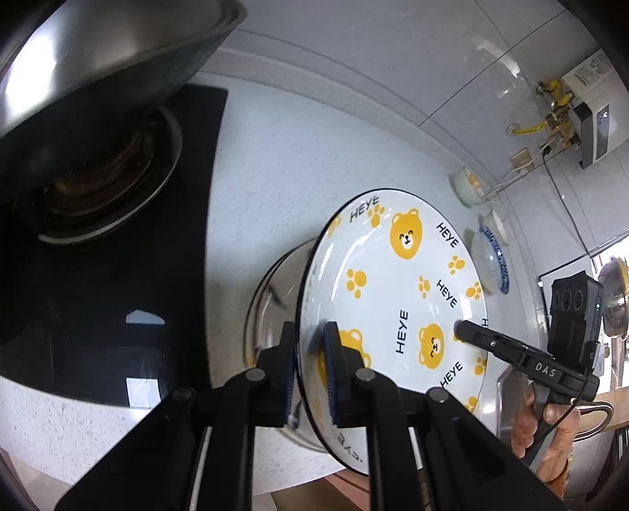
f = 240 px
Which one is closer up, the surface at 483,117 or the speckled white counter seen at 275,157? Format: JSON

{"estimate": "speckled white counter seen at 275,157"}

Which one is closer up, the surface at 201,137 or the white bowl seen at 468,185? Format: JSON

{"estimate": "surface at 201,137"}

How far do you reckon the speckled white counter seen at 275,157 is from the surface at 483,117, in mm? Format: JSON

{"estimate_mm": 558}

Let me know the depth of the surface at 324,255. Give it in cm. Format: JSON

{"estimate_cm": 13.2}

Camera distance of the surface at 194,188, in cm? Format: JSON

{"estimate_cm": 20.0}

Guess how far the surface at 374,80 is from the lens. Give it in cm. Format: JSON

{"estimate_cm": 35.0}

